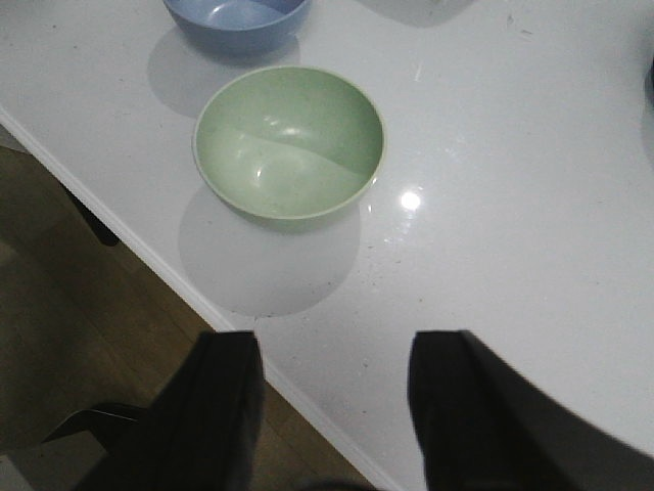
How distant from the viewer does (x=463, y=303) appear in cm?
35.7

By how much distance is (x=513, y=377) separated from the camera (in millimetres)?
89

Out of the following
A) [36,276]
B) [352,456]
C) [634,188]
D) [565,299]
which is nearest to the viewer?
[352,456]

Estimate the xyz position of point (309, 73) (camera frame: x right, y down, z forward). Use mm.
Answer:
(-11, -118, 372)

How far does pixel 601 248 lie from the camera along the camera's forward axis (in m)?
0.38

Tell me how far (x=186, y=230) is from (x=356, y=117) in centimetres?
15.3

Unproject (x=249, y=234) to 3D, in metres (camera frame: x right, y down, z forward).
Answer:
(-0.055, 0.001, 0.377)

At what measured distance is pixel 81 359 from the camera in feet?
3.47

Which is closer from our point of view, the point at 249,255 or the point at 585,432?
the point at 585,432

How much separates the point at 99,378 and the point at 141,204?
31.28 inches

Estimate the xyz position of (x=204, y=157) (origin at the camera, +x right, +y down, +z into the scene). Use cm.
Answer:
(-8.1, -5.2, 34.4)

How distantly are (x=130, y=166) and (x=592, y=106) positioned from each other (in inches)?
15.59

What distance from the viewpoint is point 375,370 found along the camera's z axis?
334 mm

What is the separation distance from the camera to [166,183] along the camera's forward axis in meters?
0.40

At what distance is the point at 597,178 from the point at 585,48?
5.89 inches

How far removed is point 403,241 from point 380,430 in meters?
0.13

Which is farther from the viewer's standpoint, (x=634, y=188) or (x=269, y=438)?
(x=269, y=438)

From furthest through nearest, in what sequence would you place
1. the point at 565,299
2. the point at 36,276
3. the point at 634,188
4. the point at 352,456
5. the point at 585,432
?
the point at 36,276 > the point at 634,188 > the point at 565,299 > the point at 352,456 > the point at 585,432

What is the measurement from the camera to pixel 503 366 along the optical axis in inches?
3.65

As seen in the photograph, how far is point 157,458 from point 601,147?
0.45 m

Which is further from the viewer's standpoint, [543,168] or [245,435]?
[543,168]

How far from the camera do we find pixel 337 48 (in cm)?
47.1

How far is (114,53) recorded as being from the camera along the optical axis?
1.506 feet
